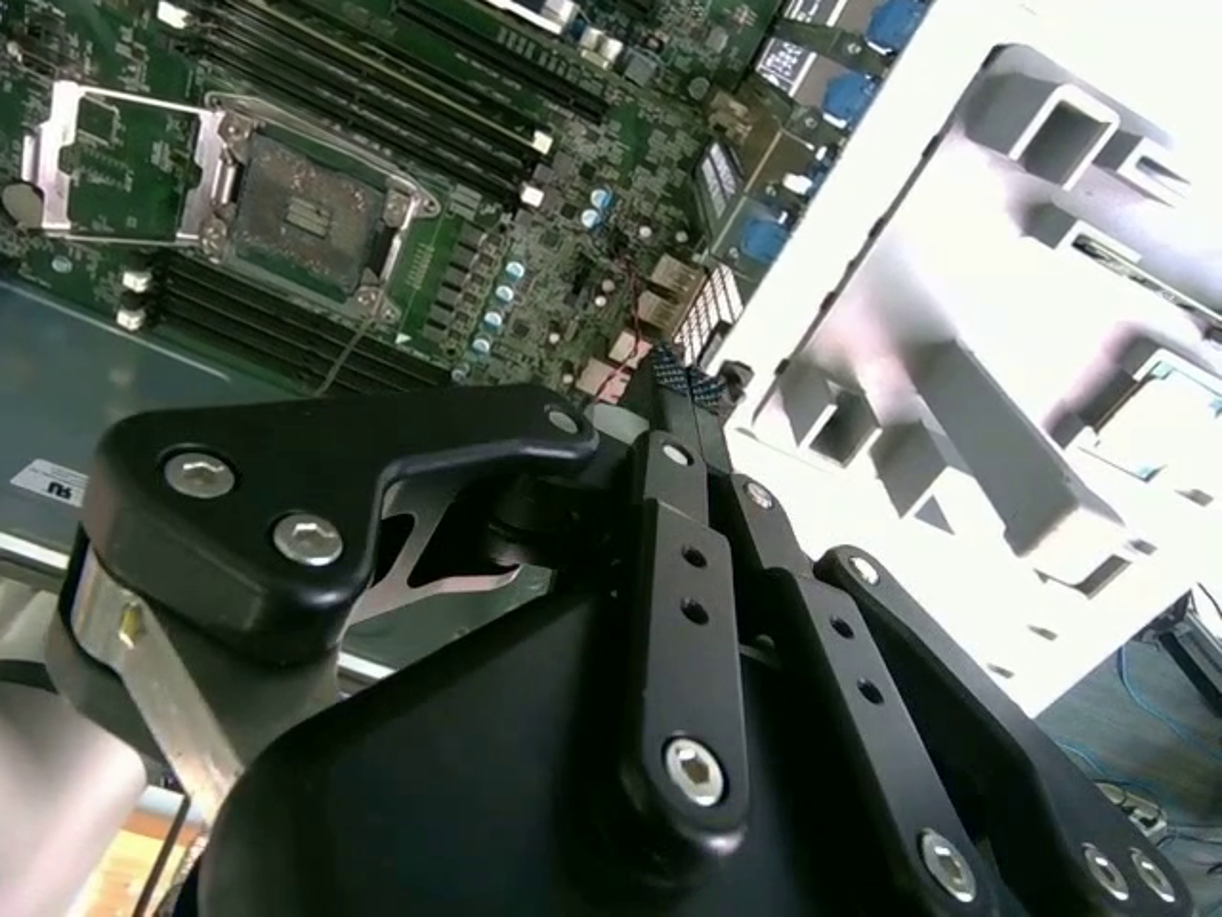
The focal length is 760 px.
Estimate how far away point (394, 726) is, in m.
0.062
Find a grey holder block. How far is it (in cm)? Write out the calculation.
Pixel: (1045, 125)
Endpoints: (984, 90), (1097, 154)
Apparent span = √((1097 - 984)² + (154 - 90)²) = 130 px
True span ≈ 5.4 cm
Distance = focal length × true span / apparent span = 760 × 5.4 / 130 = 31.6 cm
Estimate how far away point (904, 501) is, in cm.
38.4
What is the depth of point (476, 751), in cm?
6.4
